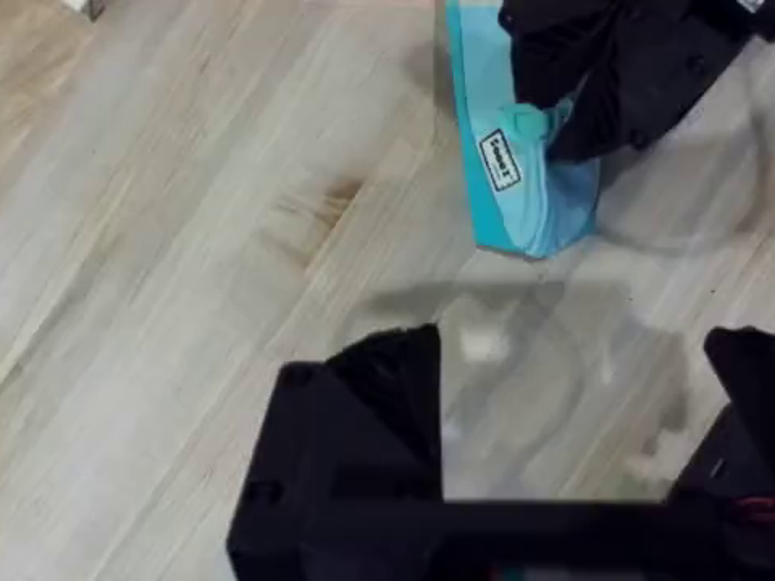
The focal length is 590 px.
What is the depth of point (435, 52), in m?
0.414
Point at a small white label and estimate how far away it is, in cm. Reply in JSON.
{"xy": [501, 163], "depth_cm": 32.4}
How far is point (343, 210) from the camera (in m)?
0.412
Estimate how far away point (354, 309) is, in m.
0.408
